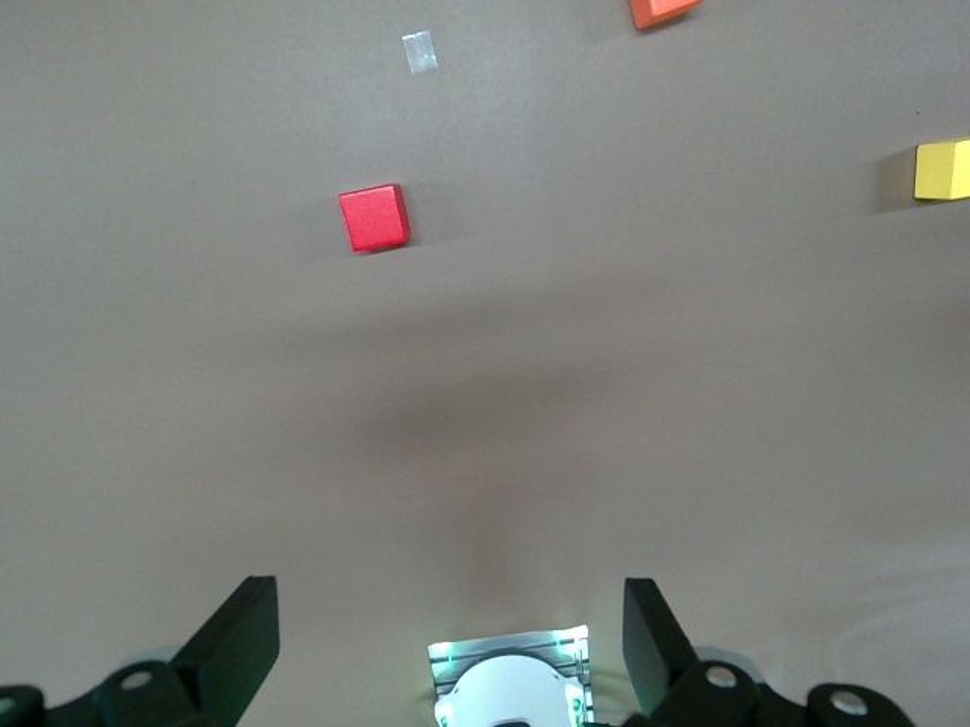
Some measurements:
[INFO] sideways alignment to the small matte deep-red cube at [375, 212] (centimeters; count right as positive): -8.8
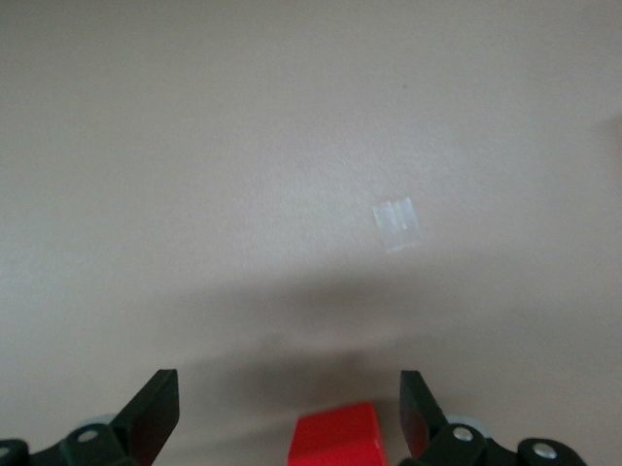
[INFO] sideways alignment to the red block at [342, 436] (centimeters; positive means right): +2.6
